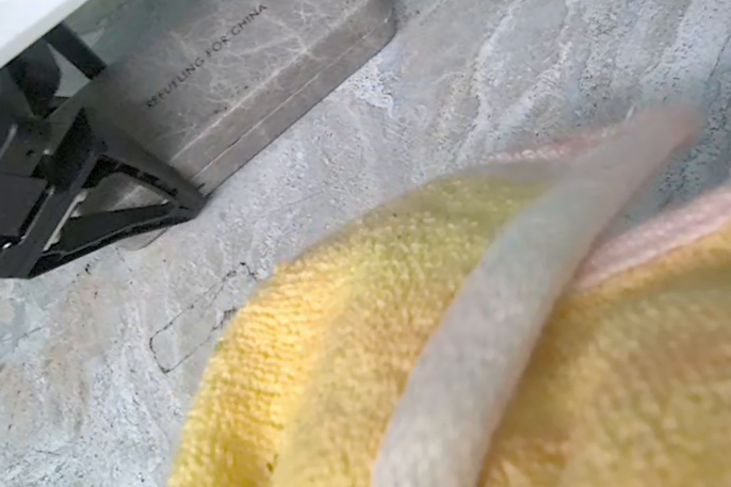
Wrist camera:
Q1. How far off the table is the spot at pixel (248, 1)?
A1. approx. 2.5 cm

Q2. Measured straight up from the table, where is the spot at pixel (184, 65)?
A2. approx. 2.7 cm

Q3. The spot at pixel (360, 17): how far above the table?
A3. approx. 1.9 cm

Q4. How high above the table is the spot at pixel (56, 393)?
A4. approx. 0.0 cm

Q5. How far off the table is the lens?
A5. approx. 26.7 cm

